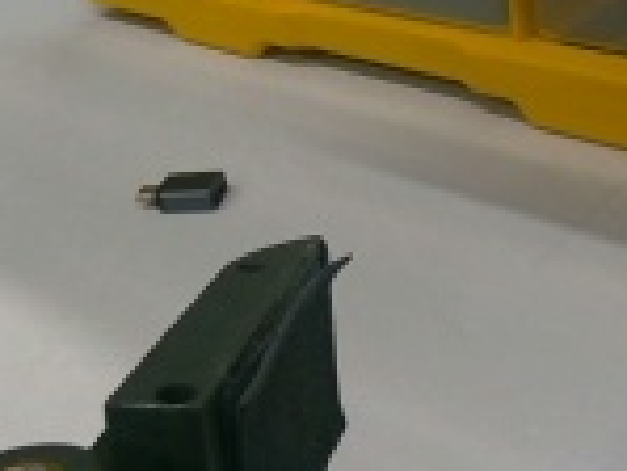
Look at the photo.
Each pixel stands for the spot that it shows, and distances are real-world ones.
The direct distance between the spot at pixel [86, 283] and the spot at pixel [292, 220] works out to 5.9 cm.
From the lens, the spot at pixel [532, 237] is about 24.7 cm away.
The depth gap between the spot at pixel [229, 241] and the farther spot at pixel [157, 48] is 14.6 cm.
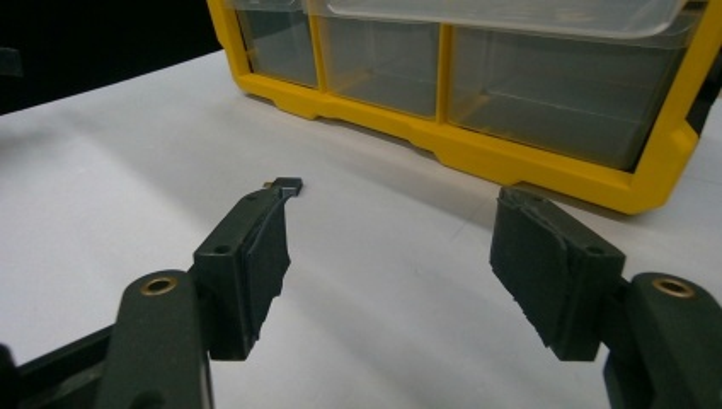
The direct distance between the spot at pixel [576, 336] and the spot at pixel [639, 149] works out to 15.6 cm.
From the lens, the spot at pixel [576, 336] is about 7.6 cm away.
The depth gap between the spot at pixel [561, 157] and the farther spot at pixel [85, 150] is 12.0 cm.
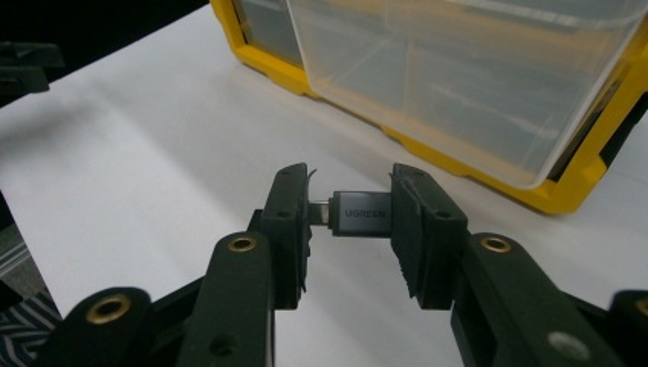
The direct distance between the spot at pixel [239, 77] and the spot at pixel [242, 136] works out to 11.3 cm.
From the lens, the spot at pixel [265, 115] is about 35.4 cm away.
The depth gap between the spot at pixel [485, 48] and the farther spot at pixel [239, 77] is 22.6 cm.
